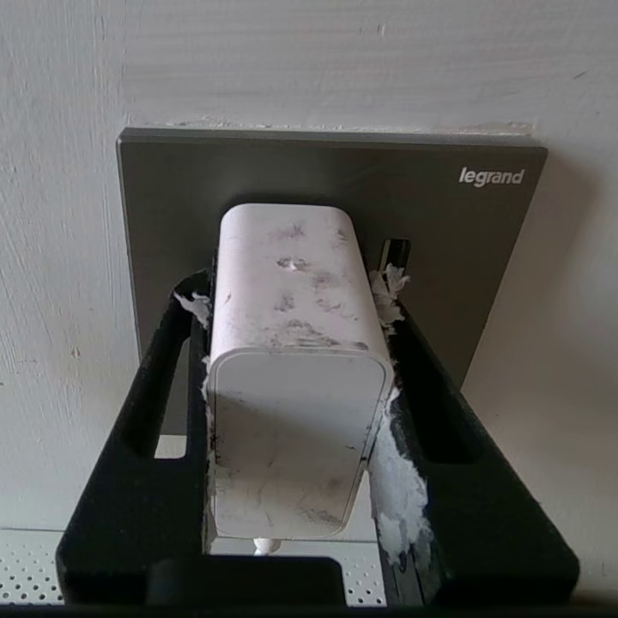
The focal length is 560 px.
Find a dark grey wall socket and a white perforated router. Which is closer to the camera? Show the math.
Dark grey wall socket: at (433, 190), depth ≈ 11.5 cm
White perforated router: at (299, 384), depth ≈ 8.8 cm
Depths: 8.8 < 11.5
Closer: white perforated router
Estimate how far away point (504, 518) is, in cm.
7.0
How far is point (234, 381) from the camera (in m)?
0.09
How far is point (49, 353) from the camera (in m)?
0.15
